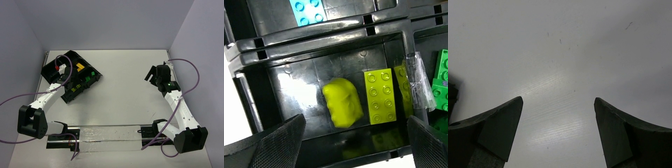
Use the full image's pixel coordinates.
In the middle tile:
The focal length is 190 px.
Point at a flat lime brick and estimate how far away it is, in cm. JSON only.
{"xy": [379, 96], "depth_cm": 21.9}
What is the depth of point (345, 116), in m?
0.199
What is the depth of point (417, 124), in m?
0.124
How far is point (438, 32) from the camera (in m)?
0.218
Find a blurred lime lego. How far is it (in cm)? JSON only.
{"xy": [342, 102], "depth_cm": 19.7}
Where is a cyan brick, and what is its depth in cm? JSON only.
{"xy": [304, 0], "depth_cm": 20.3}
